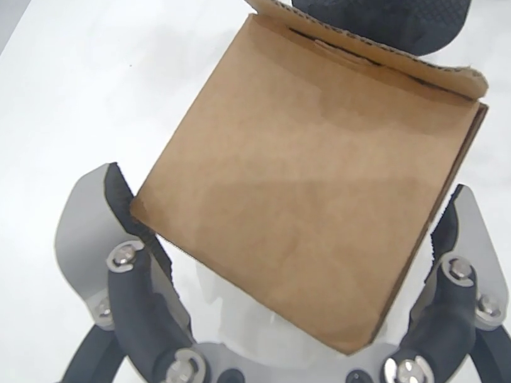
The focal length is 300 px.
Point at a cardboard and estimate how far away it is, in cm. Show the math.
Position in the image: (313, 161)
Endpoints: (243, 290), (368, 41)
Apparent size = sqrt((368 - 243)**2 + (290 - 41)**2) = 279 px
Real size ~ 7.8 cm
Depth = focal length * real size / apparent size = 300 * 7.8 / 279 = 8.4 cm
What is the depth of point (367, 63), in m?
0.093
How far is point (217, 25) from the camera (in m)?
0.211
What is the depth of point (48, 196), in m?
0.187
